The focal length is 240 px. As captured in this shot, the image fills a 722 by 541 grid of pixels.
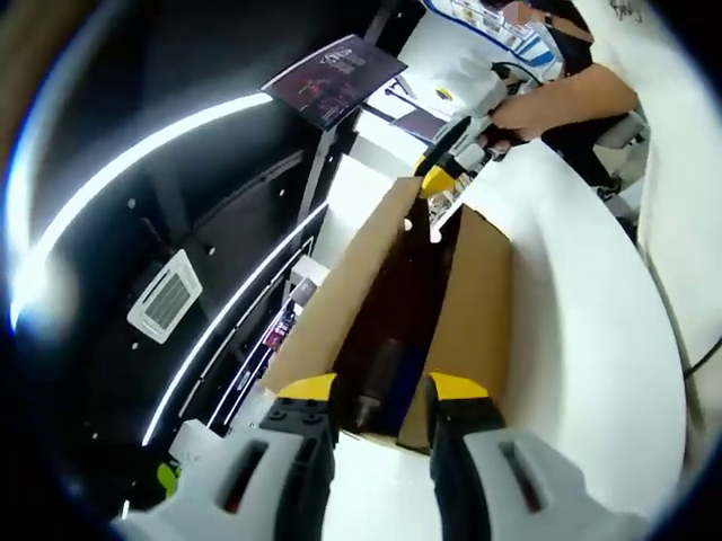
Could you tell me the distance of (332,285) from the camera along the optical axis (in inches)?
8.26

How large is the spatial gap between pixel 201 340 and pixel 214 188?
2440 millimetres

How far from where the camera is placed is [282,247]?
4.786 m

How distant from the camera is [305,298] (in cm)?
371.6

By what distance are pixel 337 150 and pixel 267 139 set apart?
252.7cm

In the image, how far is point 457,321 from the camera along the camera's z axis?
7.14 inches

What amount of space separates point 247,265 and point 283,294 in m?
2.262

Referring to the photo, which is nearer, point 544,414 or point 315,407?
point 315,407

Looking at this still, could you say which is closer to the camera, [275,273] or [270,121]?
[270,121]

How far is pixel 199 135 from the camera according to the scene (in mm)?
1515

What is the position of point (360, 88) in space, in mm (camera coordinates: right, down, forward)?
(-73, -751, 744)

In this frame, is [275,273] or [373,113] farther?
[275,273]

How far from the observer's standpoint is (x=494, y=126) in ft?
0.709

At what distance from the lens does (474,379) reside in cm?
16.2

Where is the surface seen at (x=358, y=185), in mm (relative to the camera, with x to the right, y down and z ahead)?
(-476, -2075, 5299)

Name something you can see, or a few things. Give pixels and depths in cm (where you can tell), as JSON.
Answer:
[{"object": "white table", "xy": [587, 338]}, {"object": "brown cardboard shoe box", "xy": [480, 292], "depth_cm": 21.3}, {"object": "wall screen", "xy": [332, 78], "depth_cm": 70.1}]

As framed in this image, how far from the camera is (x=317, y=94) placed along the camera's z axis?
2.240 feet

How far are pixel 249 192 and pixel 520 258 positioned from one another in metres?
3.526
